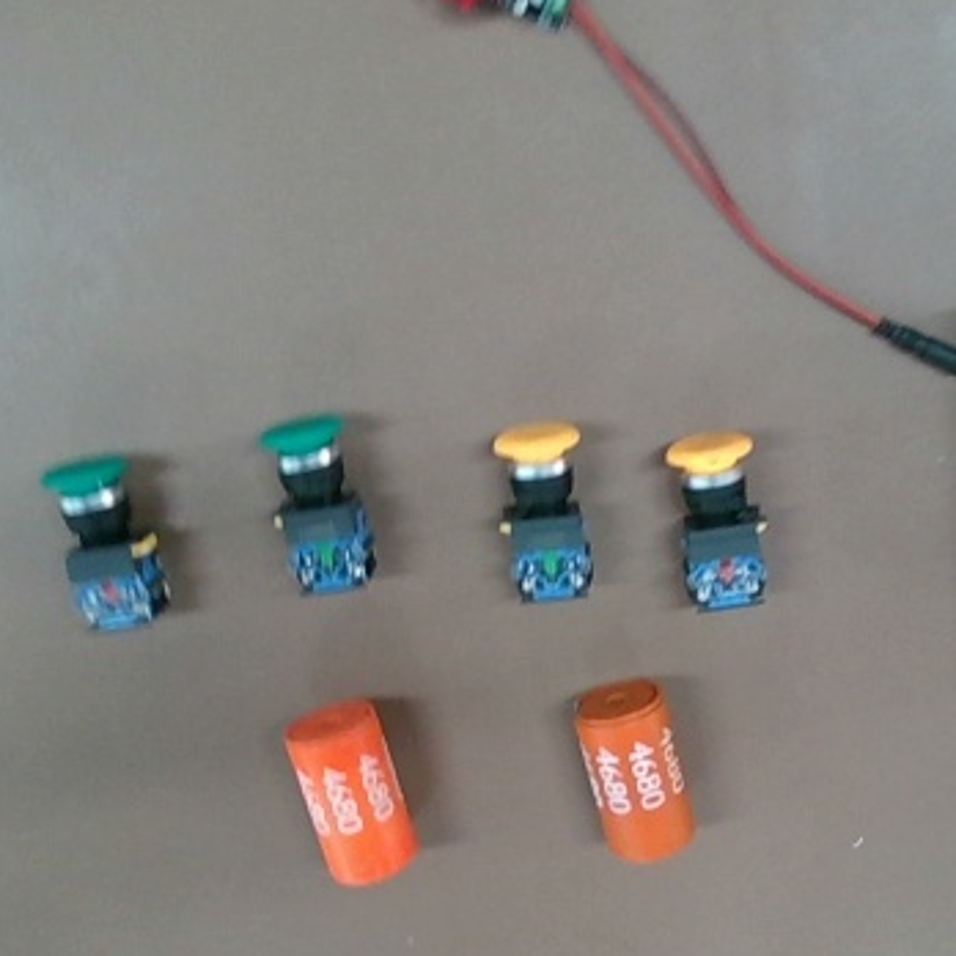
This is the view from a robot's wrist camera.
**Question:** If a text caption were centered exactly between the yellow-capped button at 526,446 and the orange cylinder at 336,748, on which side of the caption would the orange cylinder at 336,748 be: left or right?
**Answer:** Left

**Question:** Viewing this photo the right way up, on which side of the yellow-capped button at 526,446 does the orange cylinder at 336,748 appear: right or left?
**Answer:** Left

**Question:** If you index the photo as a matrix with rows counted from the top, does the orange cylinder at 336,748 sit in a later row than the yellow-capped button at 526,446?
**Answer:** Yes

